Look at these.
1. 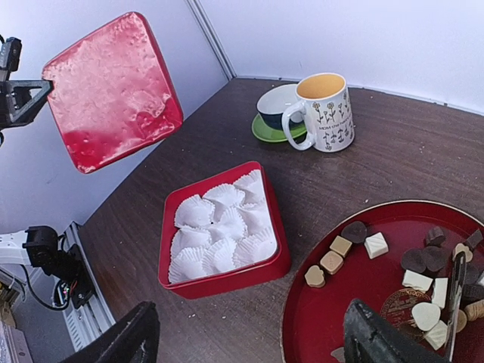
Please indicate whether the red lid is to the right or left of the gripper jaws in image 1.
left
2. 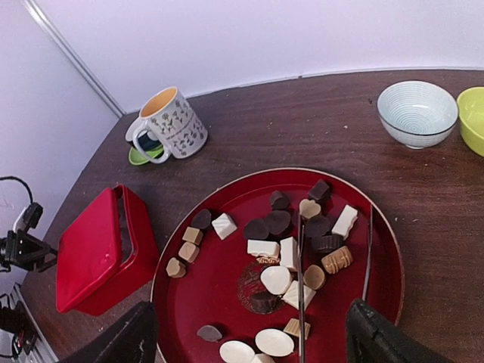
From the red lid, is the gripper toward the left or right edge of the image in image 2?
right
